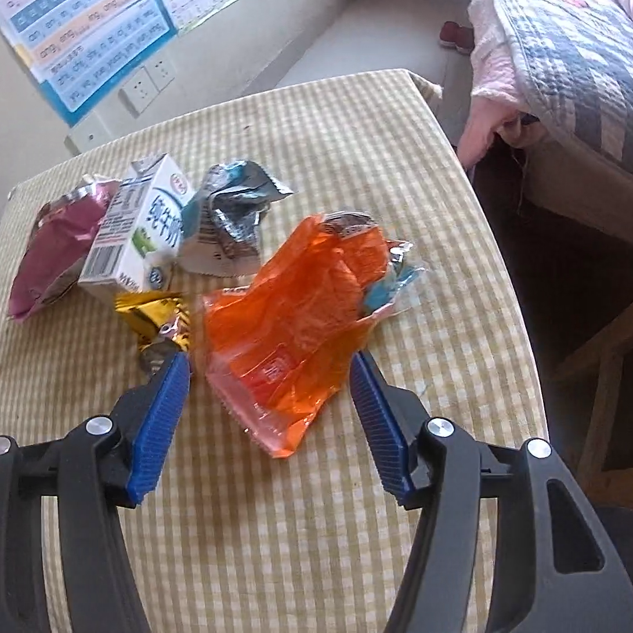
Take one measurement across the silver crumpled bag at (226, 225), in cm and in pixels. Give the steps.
True size ≈ 8.4 cm
Edge pixels: (205, 274), (255, 162)
Apparent size = √((255 − 205)² + (274 − 162)²) = 123 px
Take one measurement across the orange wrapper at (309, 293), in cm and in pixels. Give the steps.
True size ≈ 11.1 cm
Edge pixels: (225, 405), (368, 216)
Apparent size = √((368 − 225)² + (405 − 216)²) = 237 px
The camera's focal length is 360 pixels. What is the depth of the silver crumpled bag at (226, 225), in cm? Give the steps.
Depth = focal length × true size / apparent size = 360 × 8.4 / 123 = 24.6 cm
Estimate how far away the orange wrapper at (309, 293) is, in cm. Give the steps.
Depth = focal length × true size / apparent size = 360 × 11.1 / 237 = 16.9 cm
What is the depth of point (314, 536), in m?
0.141
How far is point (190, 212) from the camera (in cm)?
23.1
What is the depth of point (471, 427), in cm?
14.6
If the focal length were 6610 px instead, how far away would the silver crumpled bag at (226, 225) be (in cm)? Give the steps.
Depth = focal length × true size / apparent size = 6610 × 8.4 / 123 = 451.4 cm
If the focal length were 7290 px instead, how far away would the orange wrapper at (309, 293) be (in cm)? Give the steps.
Depth = focal length × true size / apparent size = 7290 × 11.1 / 237 = 341.4 cm
